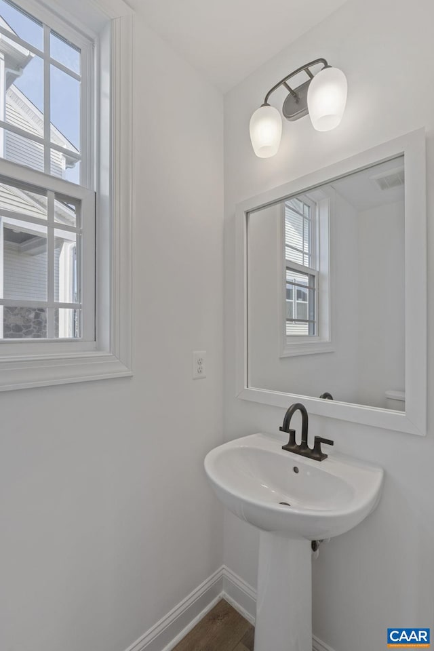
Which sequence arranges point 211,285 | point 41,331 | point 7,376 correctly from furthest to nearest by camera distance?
point 211,285
point 41,331
point 7,376

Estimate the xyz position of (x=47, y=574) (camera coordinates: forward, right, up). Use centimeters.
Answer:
(96, -52, -76)

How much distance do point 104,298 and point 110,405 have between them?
390 millimetres

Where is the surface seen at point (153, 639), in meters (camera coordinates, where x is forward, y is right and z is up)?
(1.21, -0.24, -1.21)

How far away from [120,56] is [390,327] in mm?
1349

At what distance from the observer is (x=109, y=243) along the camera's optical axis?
1142 mm

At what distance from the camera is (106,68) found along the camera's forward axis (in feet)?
3.76

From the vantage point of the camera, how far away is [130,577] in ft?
3.82

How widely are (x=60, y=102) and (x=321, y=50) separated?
983 millimetres

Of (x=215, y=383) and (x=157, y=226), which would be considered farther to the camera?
(x=215, y=383)

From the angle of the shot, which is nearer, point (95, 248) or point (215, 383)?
point (95, 248)

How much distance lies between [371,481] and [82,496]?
93 centimetres

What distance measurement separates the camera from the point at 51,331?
3.52ft

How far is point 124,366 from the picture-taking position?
3.77 feet

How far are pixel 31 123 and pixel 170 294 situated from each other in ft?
2.42

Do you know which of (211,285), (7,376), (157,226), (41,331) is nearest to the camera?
(7,376)

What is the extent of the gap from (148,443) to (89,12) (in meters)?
1.57

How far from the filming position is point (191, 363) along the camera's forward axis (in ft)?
4.61

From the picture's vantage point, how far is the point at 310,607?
1050 millimetres

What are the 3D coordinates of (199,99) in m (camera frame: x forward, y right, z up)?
(1.45, -0.08, 1.04)

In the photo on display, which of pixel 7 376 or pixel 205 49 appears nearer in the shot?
pixel 7 376

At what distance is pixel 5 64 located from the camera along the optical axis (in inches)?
39.5

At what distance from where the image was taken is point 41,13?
1057mm
